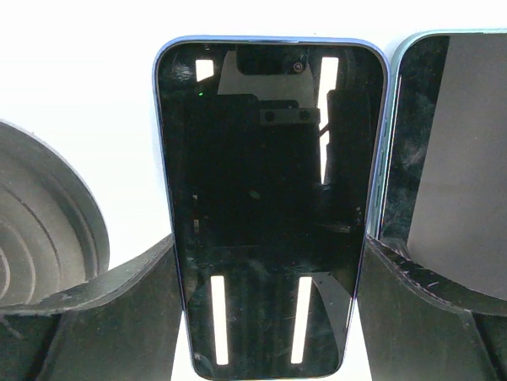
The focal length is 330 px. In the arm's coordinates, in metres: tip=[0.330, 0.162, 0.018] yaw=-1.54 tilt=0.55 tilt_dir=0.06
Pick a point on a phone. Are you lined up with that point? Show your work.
Phone: at (271, 120)
Going straight down, the gripper lands at: (271, 238)
Gap right in the image ≈ 0.002 m
Gap up in the image ≈ 0.054 m
Image right, in the arm's axes = (cos(yaw), sin(yaw)) = (cos(-1.54), sin(-1.54)) = (0.031, -1.000)
Image up, in the arm's axes = (-sin(yaw), cos(yaw)) = (1.000, 0.031)
Move = gap right × image right + gap up × image up = 0.002 × (0.031, -1.000) + 0.054 × (1.000, 0.031) = (0.054, 0.000) m
New position = tip + move = (0.330, 0.162) + (0.054, 0.000) = (0.384, 0.162) m
Length of the move = √(0.054² + 0.000²) = 0.054 m
Lined up (within 0.02 m)? 0.054 ≥ 0.02, so no
